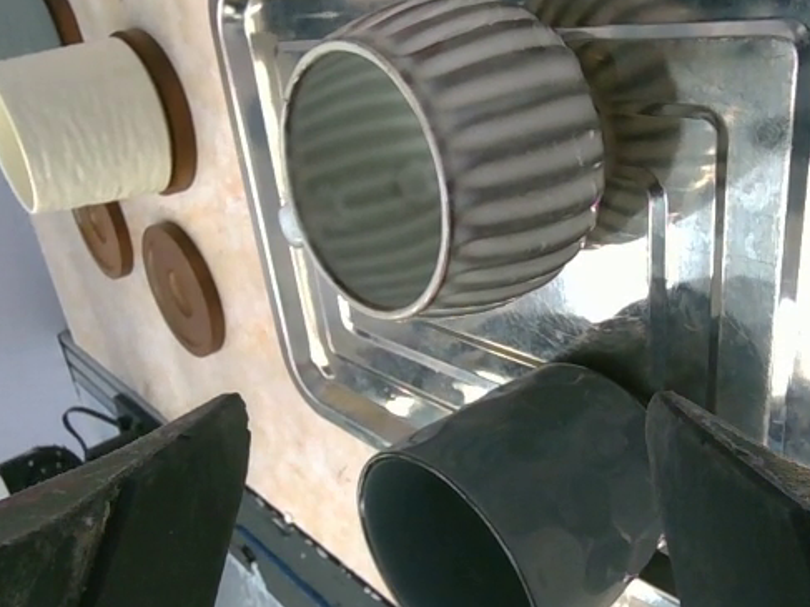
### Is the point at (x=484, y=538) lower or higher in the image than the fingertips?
lower

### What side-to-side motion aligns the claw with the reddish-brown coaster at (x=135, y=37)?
left 20.6 cm

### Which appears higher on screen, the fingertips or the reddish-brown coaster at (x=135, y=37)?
the reddish-brown coaster at (x=135, y=37)

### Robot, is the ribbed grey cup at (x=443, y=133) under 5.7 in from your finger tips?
yes

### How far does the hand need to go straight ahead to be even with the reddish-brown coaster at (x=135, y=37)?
34.5 cm

